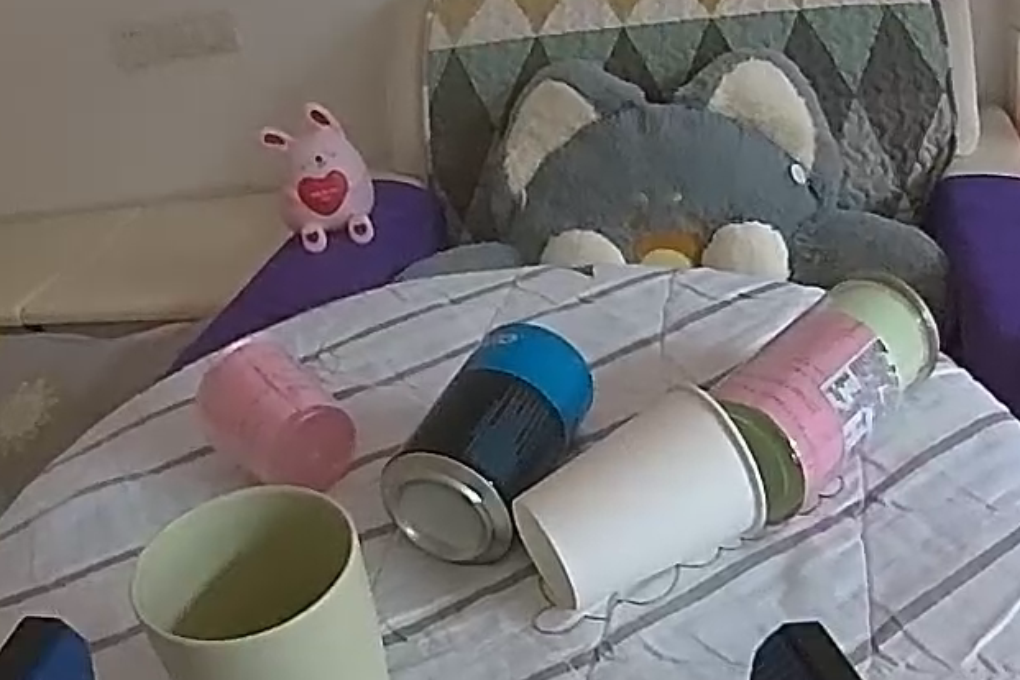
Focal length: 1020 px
Give me a length estimate for the small pink cup @ <275, 421>. [cm]
around 9.2 centimeters
Give the depth of the white paper cup @ <659, 495> relative to the camera. [cm]
around 39.8 centimeters
Give me the width of the small pink cup @ <275, 421>, please. [cm]
around 6.0 centimeters
Please tell me the depth of the pale green cup @ <248, 554> as seen from the camera. [cm]
around 36.7 centimeters
